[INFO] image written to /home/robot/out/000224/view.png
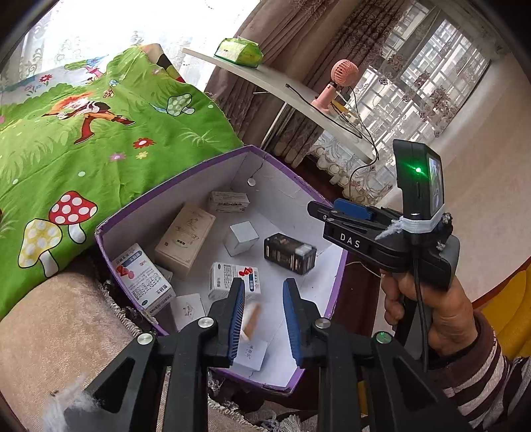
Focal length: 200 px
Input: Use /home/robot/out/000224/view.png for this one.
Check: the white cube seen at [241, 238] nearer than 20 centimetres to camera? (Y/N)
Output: N
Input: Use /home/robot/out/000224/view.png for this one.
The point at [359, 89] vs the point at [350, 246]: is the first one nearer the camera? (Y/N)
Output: N
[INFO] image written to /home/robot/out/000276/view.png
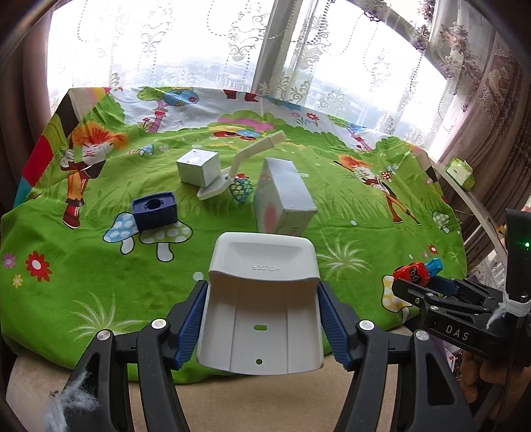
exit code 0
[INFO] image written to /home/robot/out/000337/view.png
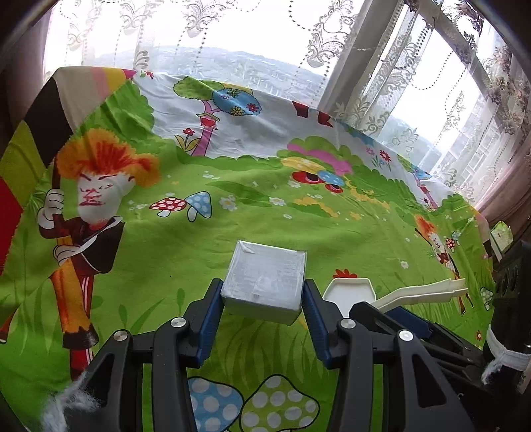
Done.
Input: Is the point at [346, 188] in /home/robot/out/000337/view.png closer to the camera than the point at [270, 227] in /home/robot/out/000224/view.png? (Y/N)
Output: Y
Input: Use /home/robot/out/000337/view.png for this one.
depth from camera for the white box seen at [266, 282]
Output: Approx. 11.0 centimetres
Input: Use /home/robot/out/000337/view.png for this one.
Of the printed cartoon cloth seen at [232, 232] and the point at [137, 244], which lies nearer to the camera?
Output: The point at [137, 244]
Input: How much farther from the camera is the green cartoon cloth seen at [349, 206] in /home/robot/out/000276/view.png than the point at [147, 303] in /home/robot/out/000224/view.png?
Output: 15.0 centimetres
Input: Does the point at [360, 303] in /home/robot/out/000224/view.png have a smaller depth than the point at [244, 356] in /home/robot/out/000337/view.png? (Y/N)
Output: N
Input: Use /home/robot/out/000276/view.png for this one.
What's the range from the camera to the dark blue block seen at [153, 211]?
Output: Approx. 18.5 centimetres
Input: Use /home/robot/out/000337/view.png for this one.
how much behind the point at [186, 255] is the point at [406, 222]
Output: Approx. 17.2 centimetres
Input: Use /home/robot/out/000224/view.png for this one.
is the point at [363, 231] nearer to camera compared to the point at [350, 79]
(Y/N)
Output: Y
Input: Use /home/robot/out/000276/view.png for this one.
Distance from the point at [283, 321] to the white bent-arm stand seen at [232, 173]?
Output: Approx. 18.3 centimetres
